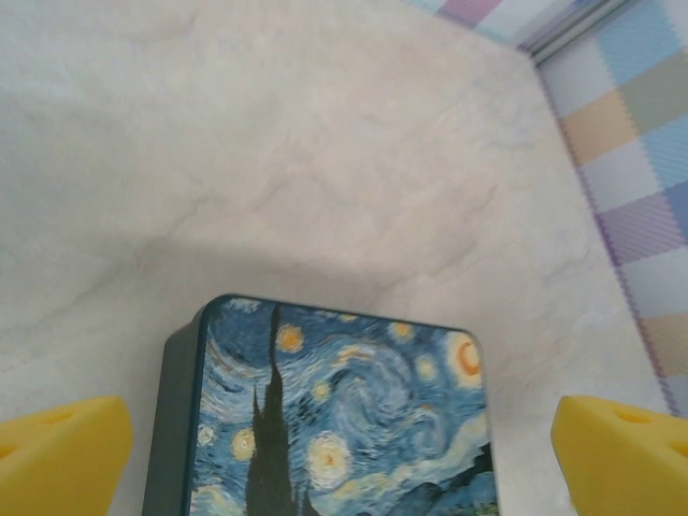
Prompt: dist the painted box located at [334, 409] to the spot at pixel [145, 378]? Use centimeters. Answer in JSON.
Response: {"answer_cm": 10.3}

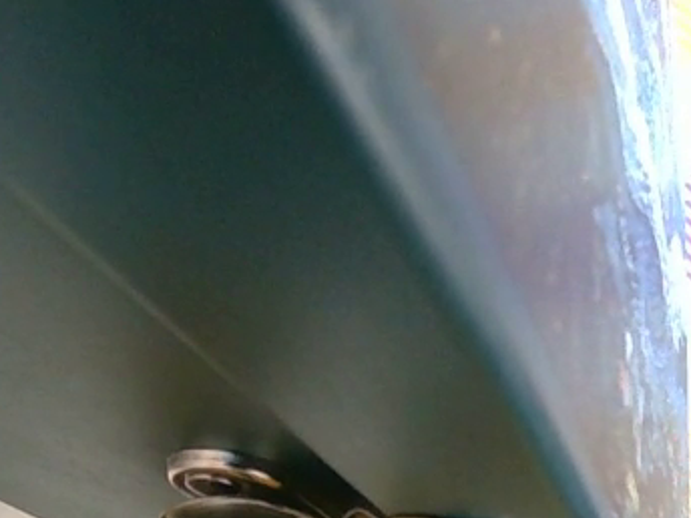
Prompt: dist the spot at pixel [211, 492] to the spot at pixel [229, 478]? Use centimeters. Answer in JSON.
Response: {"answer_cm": 0.4}

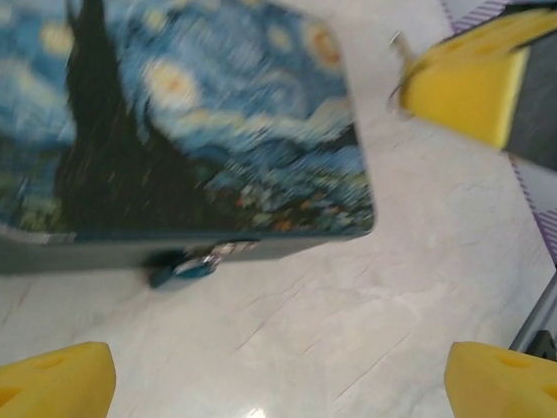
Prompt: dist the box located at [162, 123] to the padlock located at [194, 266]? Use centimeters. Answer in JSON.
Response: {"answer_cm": 6.7}

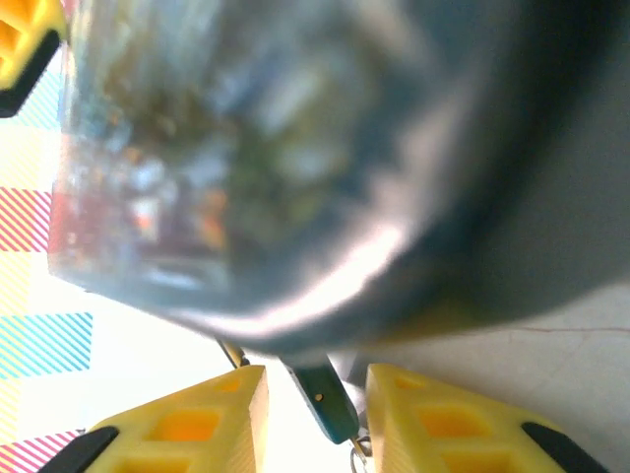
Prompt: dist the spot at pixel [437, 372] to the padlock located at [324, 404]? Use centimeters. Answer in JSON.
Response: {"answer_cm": 2.9}

